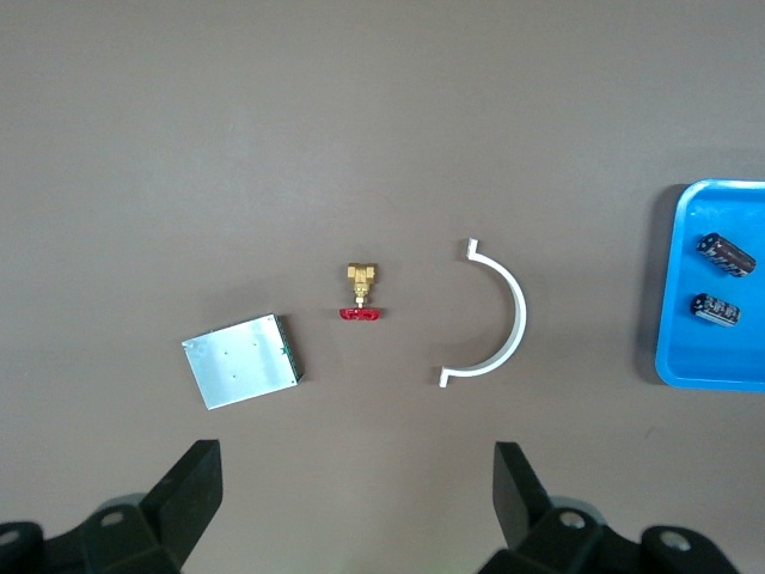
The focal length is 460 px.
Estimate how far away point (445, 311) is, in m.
0.62
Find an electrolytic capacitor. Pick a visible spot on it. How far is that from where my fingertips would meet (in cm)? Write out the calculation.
Where the fingertips would meet: at (357, 467), depth ≈ 16.4 cm
Electrolytic capacitor: at (708, 307), depth ≈ 56.5 cm
Forward = object depth − fingertip depth = 56.5 − 16.4 = 40.1 cm
Right of the fingertips ≈ 40.7 cm
Down from the fingertips ≈ -4.3 cm
Total distance = √(forward² + right² + down²) = √(40.1² + 40.7² + (-4.3)²) = 57.3 cm
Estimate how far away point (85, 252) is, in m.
0.63
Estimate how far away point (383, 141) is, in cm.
59.1
